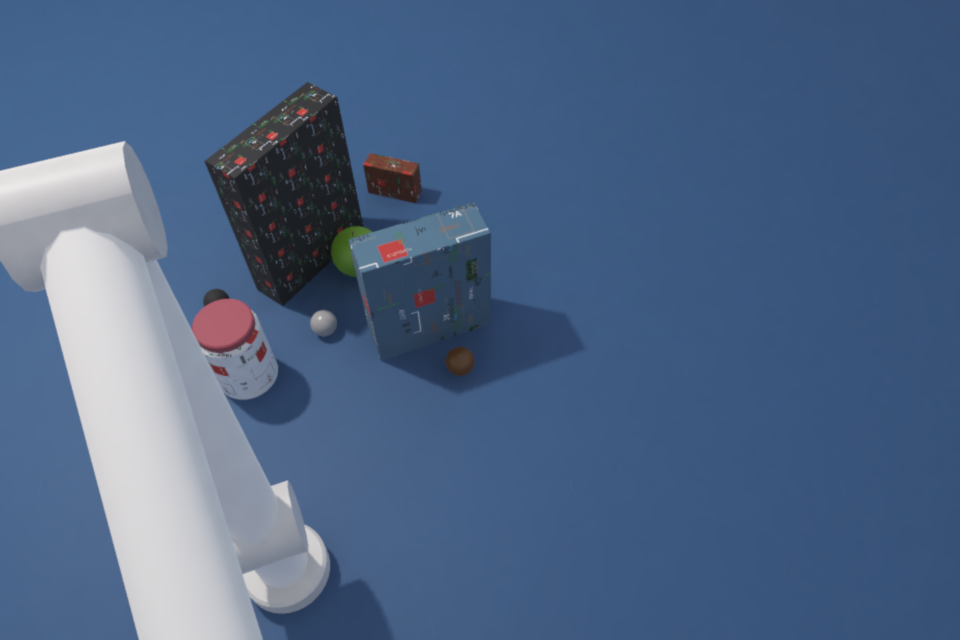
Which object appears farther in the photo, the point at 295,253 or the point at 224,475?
the point at 295,253

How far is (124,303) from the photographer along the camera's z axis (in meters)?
0.482

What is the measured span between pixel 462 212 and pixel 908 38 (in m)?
1.146

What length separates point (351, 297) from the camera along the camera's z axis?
1234 mm

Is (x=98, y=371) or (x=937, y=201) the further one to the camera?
(x=937, y=201)

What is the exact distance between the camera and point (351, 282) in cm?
125.1

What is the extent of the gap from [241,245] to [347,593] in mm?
521

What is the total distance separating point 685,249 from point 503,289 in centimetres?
31.3

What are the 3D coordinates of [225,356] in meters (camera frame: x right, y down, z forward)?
(-0.339, 0.049, 1.030)

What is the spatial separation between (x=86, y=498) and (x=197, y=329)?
0.906 ft

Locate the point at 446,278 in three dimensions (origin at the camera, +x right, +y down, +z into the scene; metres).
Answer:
(-0.046, -0.057, 1.067)

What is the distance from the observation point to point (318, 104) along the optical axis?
1.075m

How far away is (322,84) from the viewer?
153.7cm

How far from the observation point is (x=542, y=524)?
1.017 m

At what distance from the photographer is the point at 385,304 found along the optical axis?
1061 mm

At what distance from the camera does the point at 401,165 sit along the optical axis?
130.6 centimetres

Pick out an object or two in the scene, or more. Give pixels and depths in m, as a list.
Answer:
- box [288,190]: 1.096 m

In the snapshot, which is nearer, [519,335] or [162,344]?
[162,344]
